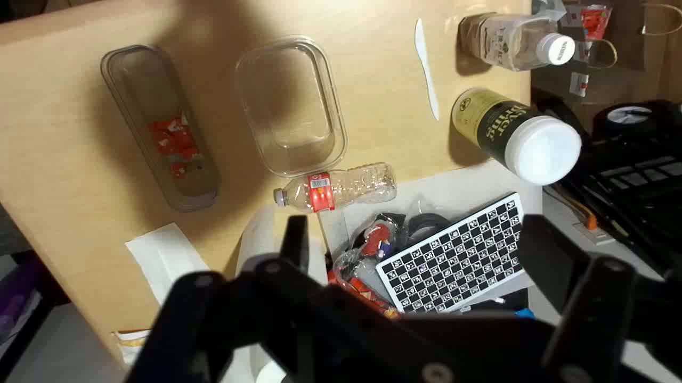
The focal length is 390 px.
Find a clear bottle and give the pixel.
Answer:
(343, 186)

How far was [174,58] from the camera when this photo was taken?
57.0 centimetres

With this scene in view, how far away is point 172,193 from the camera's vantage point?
660 mm

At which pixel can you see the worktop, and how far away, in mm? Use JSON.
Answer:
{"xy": [373, 90], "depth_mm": 628}

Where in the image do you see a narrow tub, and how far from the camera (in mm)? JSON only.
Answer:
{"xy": [139, 88], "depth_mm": 581}

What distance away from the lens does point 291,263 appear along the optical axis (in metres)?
0.118

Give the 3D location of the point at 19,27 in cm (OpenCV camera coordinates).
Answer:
(-43.7, -22.4, 52.9)

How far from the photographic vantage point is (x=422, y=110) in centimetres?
65.5

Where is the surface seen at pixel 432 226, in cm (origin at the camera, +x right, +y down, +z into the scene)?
(16.6, 6.3, 72.9)

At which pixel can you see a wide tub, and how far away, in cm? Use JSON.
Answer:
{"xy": [293, 106], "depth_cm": 62.2}

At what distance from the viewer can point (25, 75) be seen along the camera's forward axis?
0.556m

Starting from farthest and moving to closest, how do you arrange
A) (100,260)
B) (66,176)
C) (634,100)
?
(634,100), (100,260), (66,176)

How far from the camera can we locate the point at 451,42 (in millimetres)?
611

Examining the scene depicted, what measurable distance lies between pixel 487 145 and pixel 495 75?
159mm

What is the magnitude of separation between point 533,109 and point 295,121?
34.7 cm

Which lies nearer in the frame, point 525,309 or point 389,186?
point 389,186

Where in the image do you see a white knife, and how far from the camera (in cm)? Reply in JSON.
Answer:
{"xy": [427, 69], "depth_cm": 62.5}

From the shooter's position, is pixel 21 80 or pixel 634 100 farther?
pixel 634 100

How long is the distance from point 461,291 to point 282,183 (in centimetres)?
42.2

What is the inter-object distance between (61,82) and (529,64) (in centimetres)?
63.7

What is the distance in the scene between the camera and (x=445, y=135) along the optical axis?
680mm

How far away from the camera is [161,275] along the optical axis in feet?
2.398
